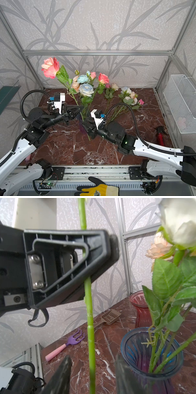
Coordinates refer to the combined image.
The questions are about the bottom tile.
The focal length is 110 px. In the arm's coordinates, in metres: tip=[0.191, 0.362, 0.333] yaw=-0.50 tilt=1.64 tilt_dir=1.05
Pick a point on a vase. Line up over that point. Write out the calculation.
Vase: at (123, 351)
Spot straight below the gripper: (90, 359)
Gap right in the image ≈ 0.037 m
Gap up in the image ≈ 0.091 m
Image right, in the arm's axes = (cos(yaw), sin(yaw)) = (cos(-0.50), sin(-0.50)) = (0.878, -0.479)
Image up, in the arm's axes = (-sin(yaw), cos(yaw)) = (0.479, 0.878)
Move = gap right × image right + gap up × image up = 0.037 × (0.878, -0.479) + 0.091 × (0.479, 0.878) = (0.076, 0.062) m
New position = tip + move = (0.191, 0.362) + (0.076, 0.062) = (0.267, 0.424) m
Distance to move = √(0.076² + 0.062²) = 0.098 m
Lined up already (within 0.02 m)? 0.098 ≥ 0.02, so no
